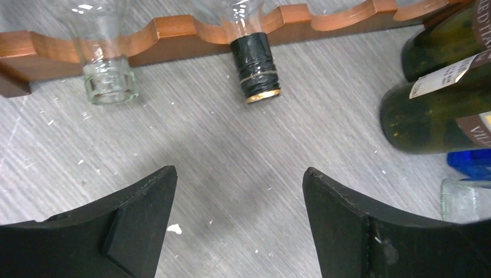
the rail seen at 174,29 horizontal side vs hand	Left.
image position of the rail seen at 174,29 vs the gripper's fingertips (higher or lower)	Higher.
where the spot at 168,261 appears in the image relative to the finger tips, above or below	Below.
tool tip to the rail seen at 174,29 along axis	84 millimeters.
